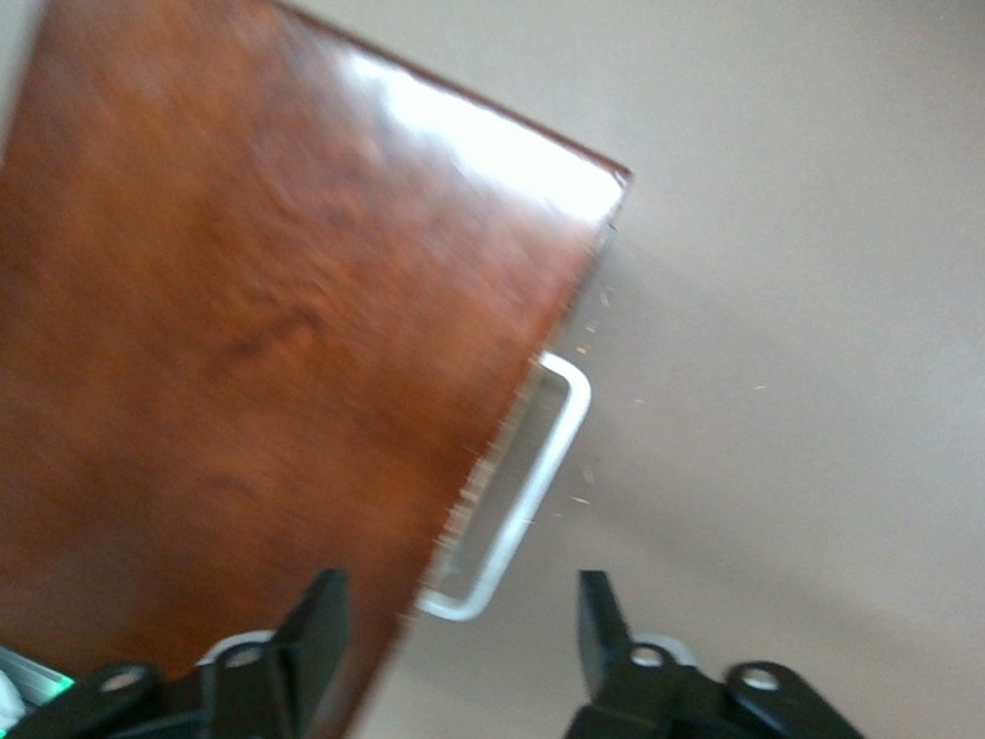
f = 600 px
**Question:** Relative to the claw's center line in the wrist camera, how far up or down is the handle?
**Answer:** 169 mm down

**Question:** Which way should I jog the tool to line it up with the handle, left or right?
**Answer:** left

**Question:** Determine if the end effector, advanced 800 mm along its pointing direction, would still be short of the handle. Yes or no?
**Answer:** no

